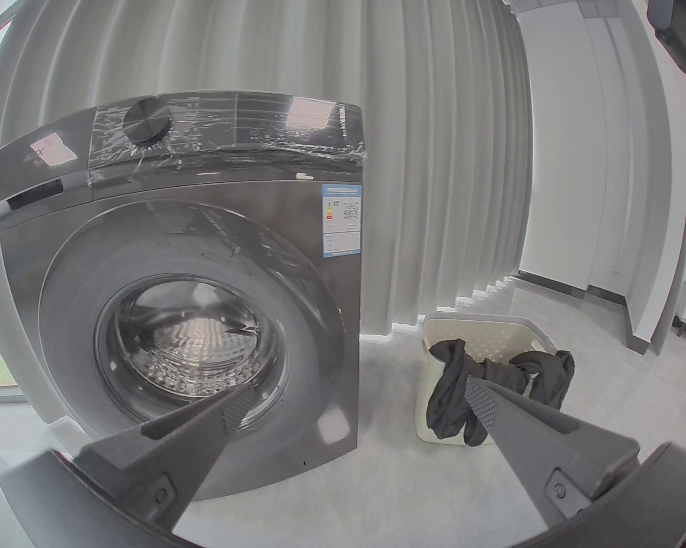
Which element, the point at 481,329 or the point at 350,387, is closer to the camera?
the point at 350,387

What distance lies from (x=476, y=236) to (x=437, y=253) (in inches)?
16.78

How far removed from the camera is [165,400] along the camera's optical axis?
0.327 m

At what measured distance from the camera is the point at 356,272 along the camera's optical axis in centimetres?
38.0

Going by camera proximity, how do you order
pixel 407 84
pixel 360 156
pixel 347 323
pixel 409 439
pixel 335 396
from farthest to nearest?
pixel 407 84 > pixel 409 439 > pixel 335 396 > pixel 347 323 > pixel 360 156

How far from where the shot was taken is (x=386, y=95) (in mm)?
763

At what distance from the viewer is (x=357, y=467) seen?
0.517 meters

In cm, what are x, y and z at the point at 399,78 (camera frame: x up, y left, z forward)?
(81.5, -22.6, 72.7)

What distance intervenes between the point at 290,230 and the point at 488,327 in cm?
68.8

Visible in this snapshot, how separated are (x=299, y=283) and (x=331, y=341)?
113mm

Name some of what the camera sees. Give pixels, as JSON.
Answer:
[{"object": "ribbed steel drum", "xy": [186, 339]}]

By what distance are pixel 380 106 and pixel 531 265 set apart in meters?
2.121

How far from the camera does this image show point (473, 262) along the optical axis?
140.6 centimetres

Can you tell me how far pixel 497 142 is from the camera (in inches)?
47.94

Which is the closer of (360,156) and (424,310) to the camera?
(360,156)

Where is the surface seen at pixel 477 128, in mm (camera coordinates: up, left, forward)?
(922, -836, 1113)

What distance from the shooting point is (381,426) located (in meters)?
0.651

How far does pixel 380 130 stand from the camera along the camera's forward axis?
0.819 meters
